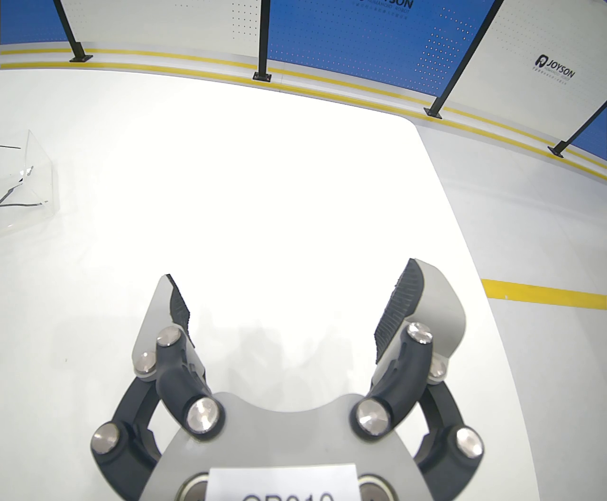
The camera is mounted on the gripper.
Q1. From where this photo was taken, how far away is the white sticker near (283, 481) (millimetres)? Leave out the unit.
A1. 48

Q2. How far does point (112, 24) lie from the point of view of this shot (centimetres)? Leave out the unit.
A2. 125.4

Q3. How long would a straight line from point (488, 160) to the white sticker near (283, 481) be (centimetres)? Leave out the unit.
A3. 217.4

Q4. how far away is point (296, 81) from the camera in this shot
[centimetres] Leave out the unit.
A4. 145.9

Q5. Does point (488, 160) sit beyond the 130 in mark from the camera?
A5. no

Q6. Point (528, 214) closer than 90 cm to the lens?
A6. no

